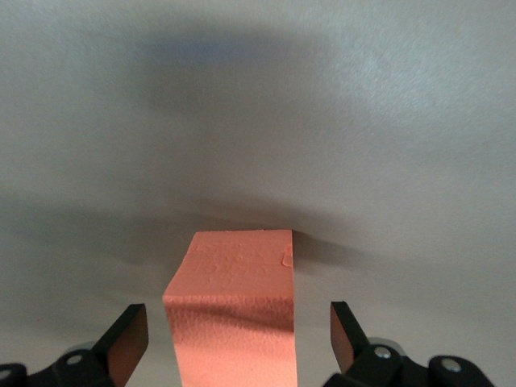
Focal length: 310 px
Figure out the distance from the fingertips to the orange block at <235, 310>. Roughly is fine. Around 3 centimeters, I'd say.
